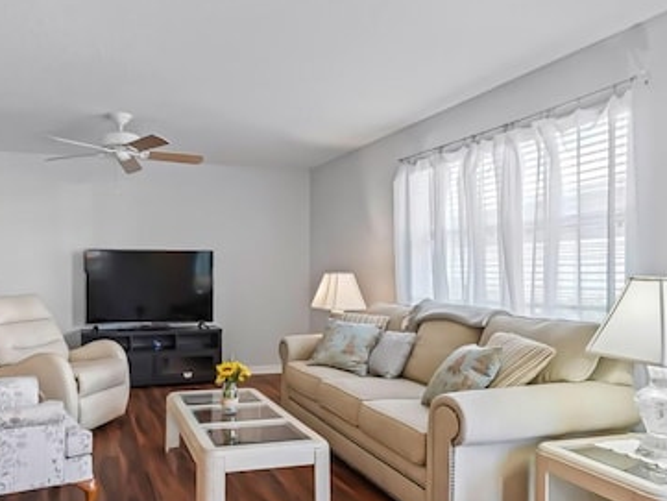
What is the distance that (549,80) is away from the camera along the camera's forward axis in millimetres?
3546

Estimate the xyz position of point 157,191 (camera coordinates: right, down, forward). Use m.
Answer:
(-1.91, -0.63, 5.78)

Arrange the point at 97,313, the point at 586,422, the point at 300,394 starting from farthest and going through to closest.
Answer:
the point at 97,313
the point at 300,394
the point at 586,422

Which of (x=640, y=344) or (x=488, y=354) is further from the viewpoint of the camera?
(x=488, y=354)

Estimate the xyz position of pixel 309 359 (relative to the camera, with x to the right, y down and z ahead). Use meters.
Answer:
(-0.21, 0.85, 4.30)

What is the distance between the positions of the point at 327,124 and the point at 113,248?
2598 millimetres

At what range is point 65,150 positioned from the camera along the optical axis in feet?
16.9

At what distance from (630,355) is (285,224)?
181 inches

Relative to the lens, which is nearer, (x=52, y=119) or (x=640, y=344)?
(x=640, y=344)

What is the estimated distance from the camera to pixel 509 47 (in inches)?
127

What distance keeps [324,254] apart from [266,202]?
2.97 feet

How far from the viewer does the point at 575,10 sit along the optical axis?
283 centimetres

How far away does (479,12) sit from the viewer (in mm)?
2765

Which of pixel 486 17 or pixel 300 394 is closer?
pixel 486 17

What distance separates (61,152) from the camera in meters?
5.18

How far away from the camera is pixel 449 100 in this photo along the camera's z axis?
13.5ft

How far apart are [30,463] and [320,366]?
2242mm

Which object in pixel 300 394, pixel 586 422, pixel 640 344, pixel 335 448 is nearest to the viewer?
pixel 640 344

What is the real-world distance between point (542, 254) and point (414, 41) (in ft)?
4.76

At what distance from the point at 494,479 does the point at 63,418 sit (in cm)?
190

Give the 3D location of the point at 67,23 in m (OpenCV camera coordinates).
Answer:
(-1.28, -1.09, 2.54)

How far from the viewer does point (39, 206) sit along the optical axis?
5.21 m

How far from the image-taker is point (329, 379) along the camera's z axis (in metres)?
3.61
